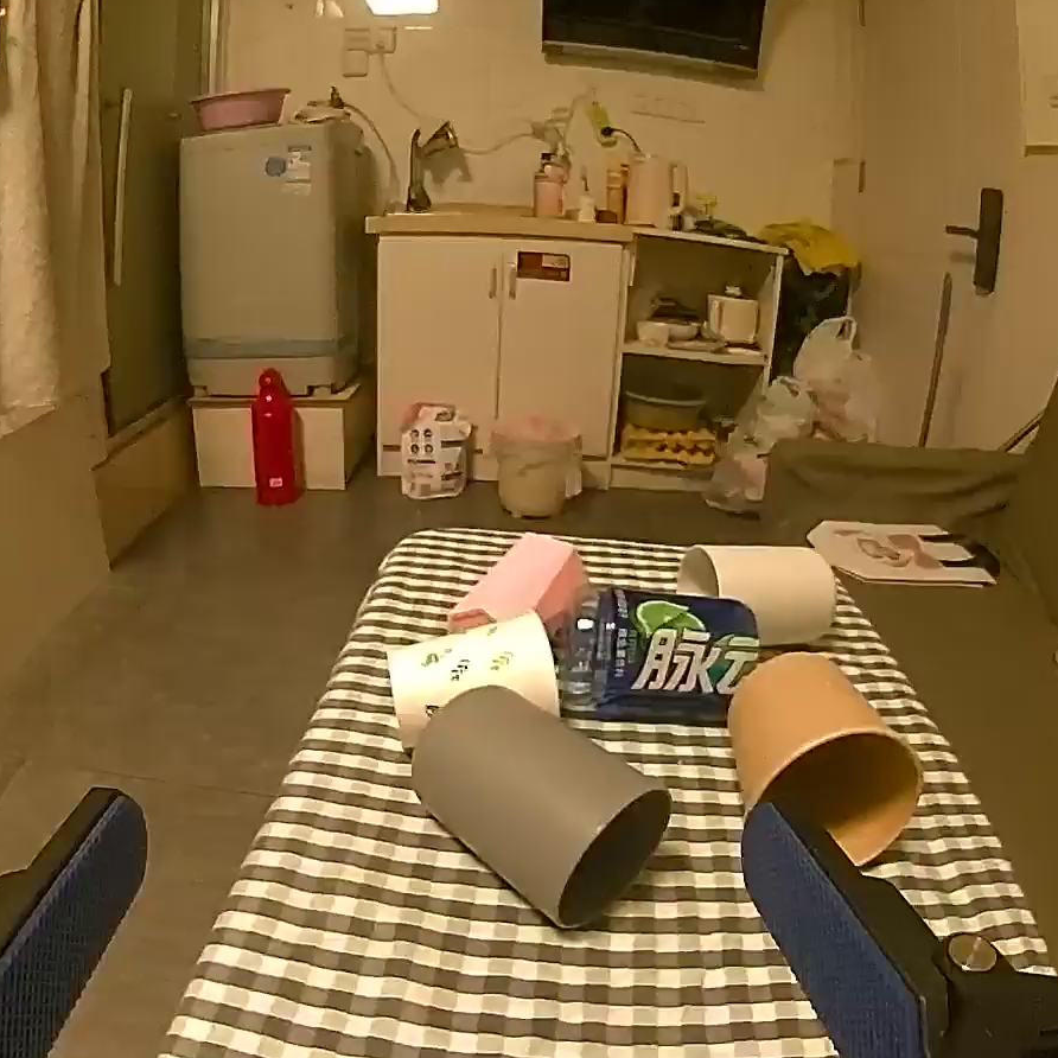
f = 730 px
How do the grey cup near (x=563, y=819) and the brown paper cup near (x=847, y=776) compare, which is closer to the camera?
=> grey cup
For a 4.1 cm opening, is the grey cup near (x=563, y=819) narrow enough? Answer yes or no.
=> no
Work out how far the brown paper cup near (x=847, y=776) is from the grey cup near (x=563, y=819). Report lengths in cm. A rough figure will do.
=> 18
